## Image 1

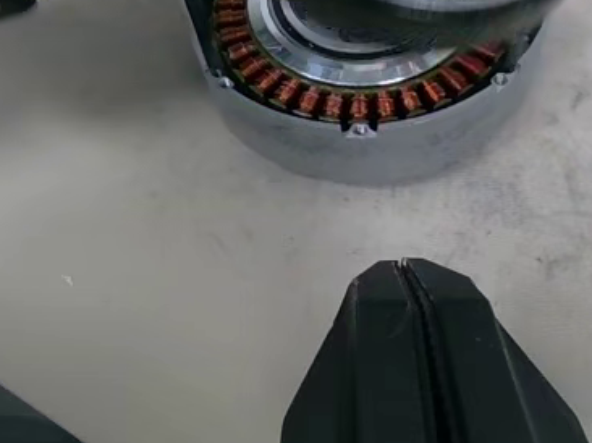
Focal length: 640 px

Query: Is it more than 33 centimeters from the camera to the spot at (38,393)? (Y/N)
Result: N
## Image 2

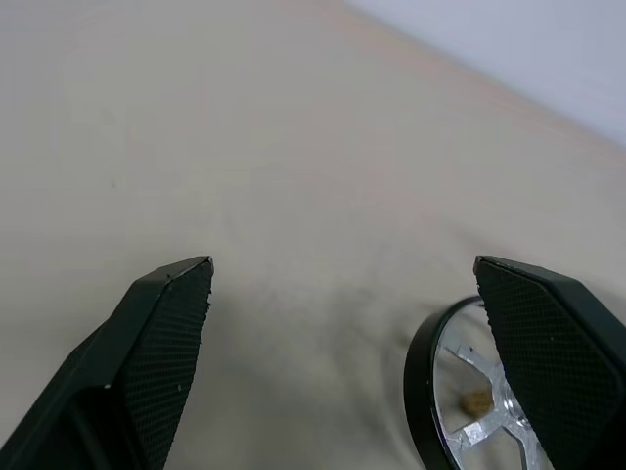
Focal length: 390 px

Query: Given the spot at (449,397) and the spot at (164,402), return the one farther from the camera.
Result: the spot at (449,397)
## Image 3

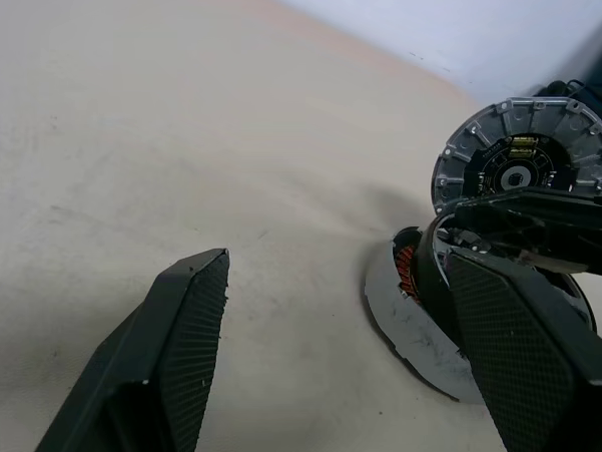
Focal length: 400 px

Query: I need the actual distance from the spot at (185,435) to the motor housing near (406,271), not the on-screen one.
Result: around 13.1 centimeters
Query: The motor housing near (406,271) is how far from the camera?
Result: around 18.0 centimeters
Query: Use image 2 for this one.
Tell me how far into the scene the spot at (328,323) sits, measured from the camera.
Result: around 16.8 centimeters
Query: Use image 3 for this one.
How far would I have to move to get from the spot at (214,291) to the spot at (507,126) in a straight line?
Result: around 17.1 centimeters
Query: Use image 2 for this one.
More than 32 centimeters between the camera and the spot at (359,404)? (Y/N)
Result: N
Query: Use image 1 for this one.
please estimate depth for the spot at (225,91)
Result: around 14.8 centimeters
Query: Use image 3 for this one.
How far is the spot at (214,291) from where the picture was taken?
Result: around 9.3 centimeters
